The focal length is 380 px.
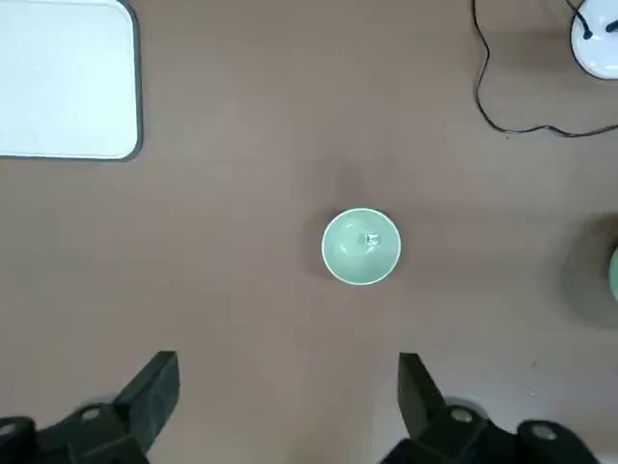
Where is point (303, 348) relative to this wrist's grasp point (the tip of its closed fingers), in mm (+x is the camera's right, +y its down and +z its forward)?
(-4, 145, 503)

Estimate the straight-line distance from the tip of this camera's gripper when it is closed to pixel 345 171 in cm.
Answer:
48.3

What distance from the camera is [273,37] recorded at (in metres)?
0.576

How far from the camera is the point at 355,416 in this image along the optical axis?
2.223 feet

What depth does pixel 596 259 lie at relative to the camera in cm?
62.3

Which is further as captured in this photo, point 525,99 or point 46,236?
point 46,236

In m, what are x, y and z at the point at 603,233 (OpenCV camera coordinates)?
(0.487, -0.006, 0.616)

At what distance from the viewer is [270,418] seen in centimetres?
68.2

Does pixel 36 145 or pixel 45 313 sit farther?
pixel 45 313

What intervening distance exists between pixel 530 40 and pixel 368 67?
9.89 inches

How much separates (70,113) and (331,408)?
0.666 m

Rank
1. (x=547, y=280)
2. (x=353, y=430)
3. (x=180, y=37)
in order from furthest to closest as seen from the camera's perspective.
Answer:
(x=353, y=430) > (x=547, y=280) > (x=180, y=37)

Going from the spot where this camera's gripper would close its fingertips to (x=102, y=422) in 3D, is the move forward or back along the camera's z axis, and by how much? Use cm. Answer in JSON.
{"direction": "back", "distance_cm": 6.3}

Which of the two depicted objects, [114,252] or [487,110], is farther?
[114,252]

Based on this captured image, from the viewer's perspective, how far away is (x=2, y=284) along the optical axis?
2.129 feet

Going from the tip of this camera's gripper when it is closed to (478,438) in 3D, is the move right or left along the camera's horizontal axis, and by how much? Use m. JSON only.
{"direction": "right", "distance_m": 0.048}

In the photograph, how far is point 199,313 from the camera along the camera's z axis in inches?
25.66

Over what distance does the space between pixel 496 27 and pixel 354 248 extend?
40.4 centimetres

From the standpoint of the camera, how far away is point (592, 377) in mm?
657

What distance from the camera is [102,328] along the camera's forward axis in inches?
25.96

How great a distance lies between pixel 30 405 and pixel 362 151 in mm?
754

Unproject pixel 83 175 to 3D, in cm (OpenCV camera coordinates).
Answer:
(-37.6, -10.3, 61.6)

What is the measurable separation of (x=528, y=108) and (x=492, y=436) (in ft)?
2.063

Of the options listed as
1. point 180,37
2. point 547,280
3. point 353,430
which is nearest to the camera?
point 180,37

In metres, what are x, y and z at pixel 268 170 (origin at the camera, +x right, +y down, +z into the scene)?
(-0.068, -0.108, 0.610)

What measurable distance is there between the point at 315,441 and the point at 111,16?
0.789m

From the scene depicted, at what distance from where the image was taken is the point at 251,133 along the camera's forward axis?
1.971 ft
